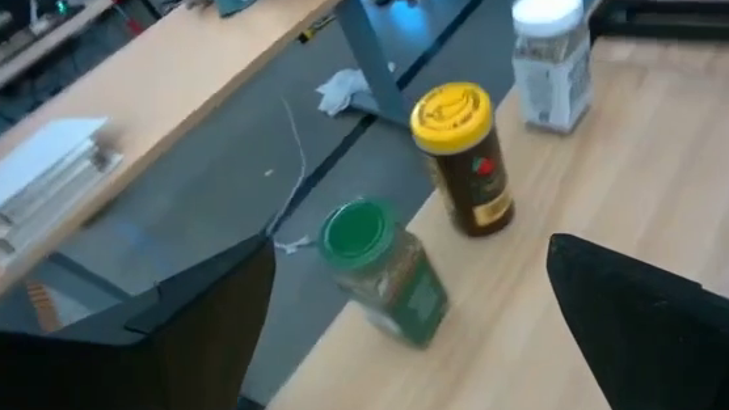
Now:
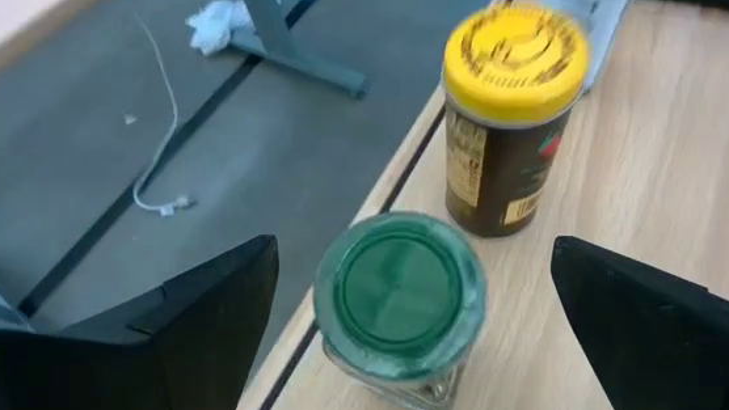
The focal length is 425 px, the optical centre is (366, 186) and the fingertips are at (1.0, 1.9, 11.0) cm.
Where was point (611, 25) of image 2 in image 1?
[565, 85]
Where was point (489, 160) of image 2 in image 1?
[446, 179]
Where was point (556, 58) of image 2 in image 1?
[468, 112]
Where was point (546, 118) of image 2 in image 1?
[466, 148]
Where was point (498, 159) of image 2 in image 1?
[451, 177]
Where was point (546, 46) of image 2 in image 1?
[463, 106]
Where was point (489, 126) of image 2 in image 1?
[434, 155]
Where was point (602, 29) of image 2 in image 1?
[559, 88]
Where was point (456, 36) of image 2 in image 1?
[417, 106]
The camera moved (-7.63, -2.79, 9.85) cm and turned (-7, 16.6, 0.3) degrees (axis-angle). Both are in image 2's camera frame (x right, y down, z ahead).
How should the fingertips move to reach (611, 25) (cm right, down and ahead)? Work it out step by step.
Match in image 1: (565, 85)
Lens distortion: small
Without the rotation = (565, 85) rotated by (7, -16.6, -0.3) degrees = (433, 39)
Parallax in x = 433 - 611 = -178 px
Pixels from centre = 433 - 366 = 67 px
Depth = (focal length * move right - pixels from centre * move ahead) / parallax = (425 * (-7.63) - 67 * 9.85) / (-178) = (-3242.75 - 659.95) / (-178) = -3902.7 / (-178) = 21.9 cm
Right of the camera: about 12.8 cm
Down from the camera: about -8.4 cm
From the fingertips = (right, down, depth) - fingertips = (12.8, -8.4, 21.9) - (1.0, 1.9, 11.0) = (11.8, -10.3, 10.9) cm
If I closed now, would that point be between the fingertips? no
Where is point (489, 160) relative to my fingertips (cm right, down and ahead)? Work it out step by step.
Match in image 1: (446, 179)
Lens distortion: small
Without the rotation = (446, 179) rotated by (7, -16.6, -0.3) degrees = (322, 127)
Parallax in x = 322 - 489 = -167 px
Pixels from centre = 322 - 366 = -44 px
Depth = (focal length * move right - pixels from centre * move ahead) / parallax = (425 * (-7.63) - (-44) * 9.85) / (-167) = (-3242.75 - (-433.4)) / (-167) = -2809.35 / (-167) = 16.8 cm
Right of the camera = (x - centre x) * depth / focal length = (489 - 366) * 16.8 / 425 = 4.9 cm
Down from the camera = (y - centre y) * depth / focal length = (160 - 186) * 16.8 / 425 = -1.0 cm
From the fingertips = (right, down, depth) - fingertips = (4.9, -1.0, 16.8) - (1.0, 1.9, 11.0) = (3.9, -2.9, 5.8) cm
If I closed now, would that point be between the fingertips? no
